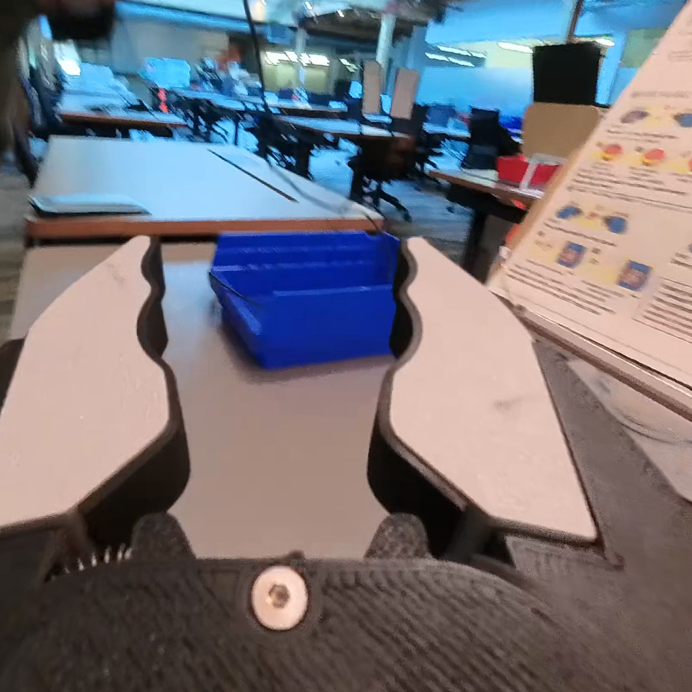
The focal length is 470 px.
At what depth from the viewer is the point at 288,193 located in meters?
1.20

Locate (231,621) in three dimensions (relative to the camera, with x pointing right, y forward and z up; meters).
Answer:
(-0.012, 0.053, -0.027)

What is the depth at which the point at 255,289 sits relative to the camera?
0.70m

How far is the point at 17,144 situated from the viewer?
101.7cm

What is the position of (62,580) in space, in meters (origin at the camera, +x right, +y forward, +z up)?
(-0.031, 0.053, -0.025)

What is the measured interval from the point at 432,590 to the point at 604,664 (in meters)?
0.02

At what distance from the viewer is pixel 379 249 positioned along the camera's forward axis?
78.0cm

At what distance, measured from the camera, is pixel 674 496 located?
0.248 ft

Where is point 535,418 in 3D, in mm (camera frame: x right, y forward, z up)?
(29, 83, -10)

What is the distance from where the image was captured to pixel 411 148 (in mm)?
3880

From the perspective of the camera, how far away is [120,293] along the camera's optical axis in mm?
95

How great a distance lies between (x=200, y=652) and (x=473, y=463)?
0.140 feet

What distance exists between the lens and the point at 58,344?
0.269 feet

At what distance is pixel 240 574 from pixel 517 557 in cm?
3.4

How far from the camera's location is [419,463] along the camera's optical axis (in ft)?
0.24
